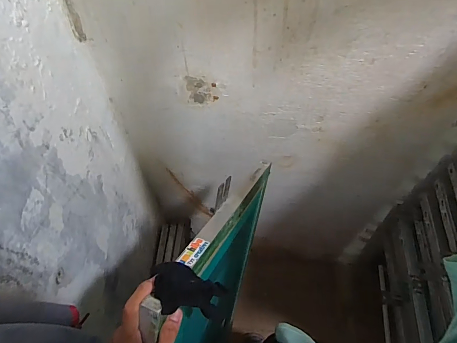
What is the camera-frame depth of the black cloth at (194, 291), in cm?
38.7
